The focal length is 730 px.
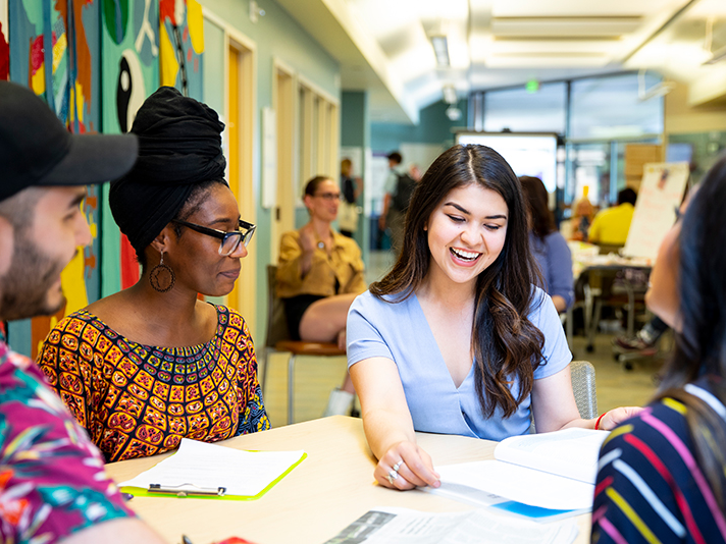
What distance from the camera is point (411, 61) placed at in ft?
40.0

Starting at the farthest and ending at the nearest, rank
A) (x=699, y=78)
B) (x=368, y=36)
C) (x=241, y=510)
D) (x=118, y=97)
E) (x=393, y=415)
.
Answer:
(x=699, y=78)
(x=368, y=36)
(x=118, y=97)
(x=393, y=415)
(x=241, y=510)

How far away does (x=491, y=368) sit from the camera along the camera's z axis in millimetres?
1817

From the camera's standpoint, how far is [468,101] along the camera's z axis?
55.7ft

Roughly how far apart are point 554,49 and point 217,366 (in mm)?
10977

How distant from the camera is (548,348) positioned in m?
1.86

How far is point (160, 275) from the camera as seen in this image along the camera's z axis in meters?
1.74

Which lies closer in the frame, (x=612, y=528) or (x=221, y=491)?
(x=612, y=528)

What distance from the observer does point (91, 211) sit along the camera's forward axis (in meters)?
2.95

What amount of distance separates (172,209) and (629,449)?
126 cm

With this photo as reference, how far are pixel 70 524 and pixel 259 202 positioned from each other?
5545 millimetres

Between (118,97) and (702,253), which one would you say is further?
(118,97)

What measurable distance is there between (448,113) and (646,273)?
484 inches

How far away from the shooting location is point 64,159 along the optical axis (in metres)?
0.84

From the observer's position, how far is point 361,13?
8.32 metres

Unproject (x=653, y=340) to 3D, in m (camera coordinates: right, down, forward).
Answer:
(2.35, 0.56, 5.81)

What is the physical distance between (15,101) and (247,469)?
35.3 inches

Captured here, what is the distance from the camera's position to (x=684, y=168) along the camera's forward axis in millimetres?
6791

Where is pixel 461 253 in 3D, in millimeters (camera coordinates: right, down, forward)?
(253, -48, 1873)

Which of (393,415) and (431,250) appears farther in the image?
(431,250)

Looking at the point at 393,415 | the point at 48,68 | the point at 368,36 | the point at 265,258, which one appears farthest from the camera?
the point at 368,36

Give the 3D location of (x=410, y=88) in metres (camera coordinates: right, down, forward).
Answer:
(0.93, -3.60, 14.34)

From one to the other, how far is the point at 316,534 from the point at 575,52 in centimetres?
1179
